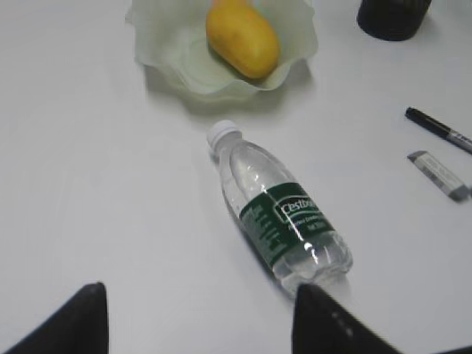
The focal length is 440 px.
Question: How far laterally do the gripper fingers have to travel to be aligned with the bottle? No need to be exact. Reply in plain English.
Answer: Should be 70 mm right.

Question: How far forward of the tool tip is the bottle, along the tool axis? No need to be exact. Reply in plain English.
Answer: Roughly 221 mm.

